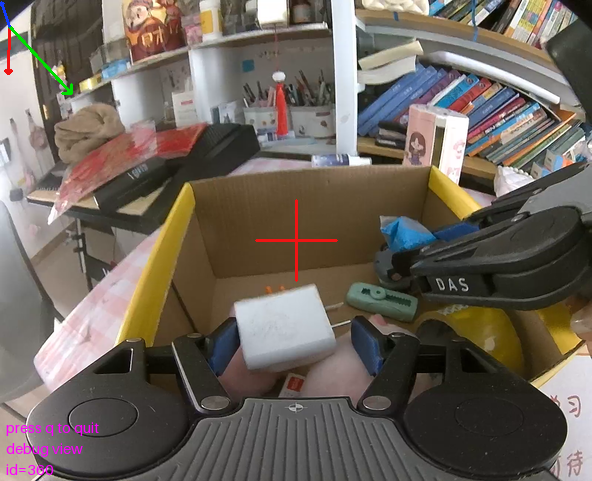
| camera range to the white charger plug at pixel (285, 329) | 0.133 m |
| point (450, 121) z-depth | 0.258 m |
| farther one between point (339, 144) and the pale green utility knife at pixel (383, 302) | point (339, 144) |
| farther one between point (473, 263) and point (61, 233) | point (61, 233) |
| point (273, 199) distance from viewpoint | 0.245 m |
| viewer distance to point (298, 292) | 0.147 m |
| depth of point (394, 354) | 0.083 m |
